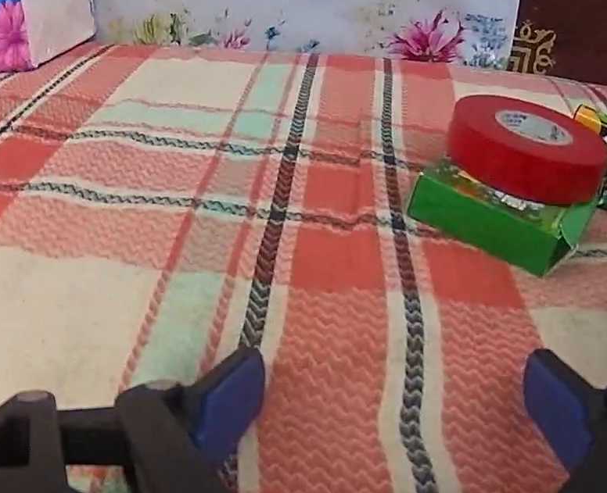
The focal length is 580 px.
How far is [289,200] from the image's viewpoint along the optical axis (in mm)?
237

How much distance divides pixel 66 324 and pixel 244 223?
0.079 metres

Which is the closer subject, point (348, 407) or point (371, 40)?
point (348, 407)

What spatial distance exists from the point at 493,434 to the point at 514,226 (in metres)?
0.091

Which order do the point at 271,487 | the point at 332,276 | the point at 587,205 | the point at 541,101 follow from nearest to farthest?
1. the point at 271,487
2. the point at 332,276
3. the point at 587,205
4. the point at 541,101

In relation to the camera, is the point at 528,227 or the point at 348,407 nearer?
the point at 348,407

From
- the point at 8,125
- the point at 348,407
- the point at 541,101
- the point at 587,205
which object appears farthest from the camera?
the point at 541,101

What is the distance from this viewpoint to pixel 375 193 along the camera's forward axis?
24.2 cm

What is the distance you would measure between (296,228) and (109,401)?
0.328 feet

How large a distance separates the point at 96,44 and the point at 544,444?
39.9 cm

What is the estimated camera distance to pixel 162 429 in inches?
3.42

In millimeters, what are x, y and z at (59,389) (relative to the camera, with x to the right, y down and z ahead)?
(-70, 40, 151)

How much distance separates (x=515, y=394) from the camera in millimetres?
158

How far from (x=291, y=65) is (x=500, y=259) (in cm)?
21.2

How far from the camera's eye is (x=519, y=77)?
0.382 metres

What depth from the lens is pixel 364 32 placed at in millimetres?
411

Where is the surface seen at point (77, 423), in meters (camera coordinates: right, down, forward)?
(-0.040, 0.030, 0.092)

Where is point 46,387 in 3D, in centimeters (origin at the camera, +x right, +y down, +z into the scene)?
(-7.4, 4.0, 15.2)

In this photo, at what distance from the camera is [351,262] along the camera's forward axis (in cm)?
20.5

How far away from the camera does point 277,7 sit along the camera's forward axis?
15.96 inches

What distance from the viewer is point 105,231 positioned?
0.693ft
